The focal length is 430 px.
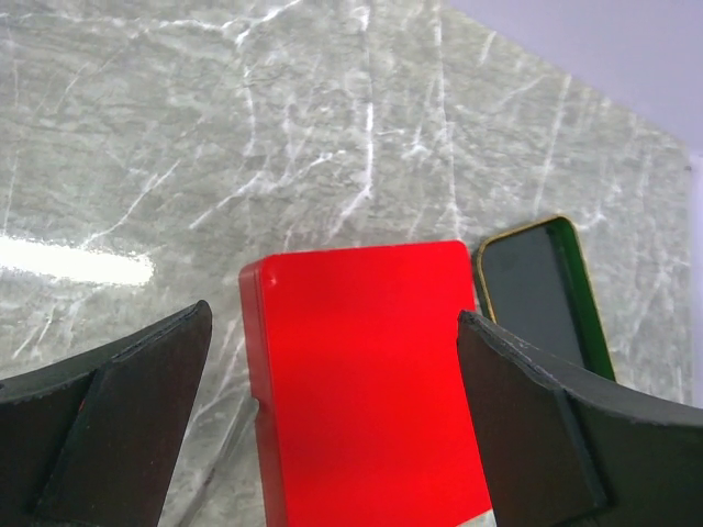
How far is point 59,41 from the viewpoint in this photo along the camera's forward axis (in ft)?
1.060

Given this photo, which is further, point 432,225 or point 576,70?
point 576,70

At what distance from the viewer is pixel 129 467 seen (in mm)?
97

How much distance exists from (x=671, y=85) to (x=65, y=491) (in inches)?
32.22

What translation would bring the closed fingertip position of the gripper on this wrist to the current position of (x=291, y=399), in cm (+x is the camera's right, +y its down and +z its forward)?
(-3.6, 7.8, 15.9)

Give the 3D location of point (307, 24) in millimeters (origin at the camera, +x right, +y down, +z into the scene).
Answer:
(-43, -240, 424)

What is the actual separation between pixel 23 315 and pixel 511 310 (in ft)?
1.544

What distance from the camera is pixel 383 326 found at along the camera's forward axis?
0.349 meters

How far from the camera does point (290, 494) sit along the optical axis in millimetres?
302

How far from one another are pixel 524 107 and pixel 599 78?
0.164 m

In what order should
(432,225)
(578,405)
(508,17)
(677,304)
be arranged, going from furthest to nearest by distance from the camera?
(677,304)
(508,17)
(432,225)
(578,405)

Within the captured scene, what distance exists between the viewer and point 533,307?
52.9cm

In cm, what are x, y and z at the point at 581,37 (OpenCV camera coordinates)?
(30.2, -29.8, 55.4)

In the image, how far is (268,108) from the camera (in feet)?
1.299

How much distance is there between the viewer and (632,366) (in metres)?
0.617

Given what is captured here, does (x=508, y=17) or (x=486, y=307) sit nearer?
(x=486, y=307)

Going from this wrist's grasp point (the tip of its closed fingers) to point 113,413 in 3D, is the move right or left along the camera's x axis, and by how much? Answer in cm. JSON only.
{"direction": "left", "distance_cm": 4.4}

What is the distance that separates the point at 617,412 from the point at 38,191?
1.207ft

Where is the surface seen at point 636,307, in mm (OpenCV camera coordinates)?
(429, 62, 638)

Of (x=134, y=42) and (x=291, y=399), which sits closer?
(x=291, y=399)

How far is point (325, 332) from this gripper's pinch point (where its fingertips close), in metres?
0.179

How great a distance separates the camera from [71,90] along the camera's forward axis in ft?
1.062

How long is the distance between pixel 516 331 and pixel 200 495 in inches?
14.83

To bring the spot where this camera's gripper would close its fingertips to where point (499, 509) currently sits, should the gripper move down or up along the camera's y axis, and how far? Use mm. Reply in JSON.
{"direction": "down", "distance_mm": 43}

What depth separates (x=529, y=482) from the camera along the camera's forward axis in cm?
8.9

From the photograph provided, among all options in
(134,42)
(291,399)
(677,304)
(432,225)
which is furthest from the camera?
(677,304)

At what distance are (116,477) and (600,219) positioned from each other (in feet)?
2.224
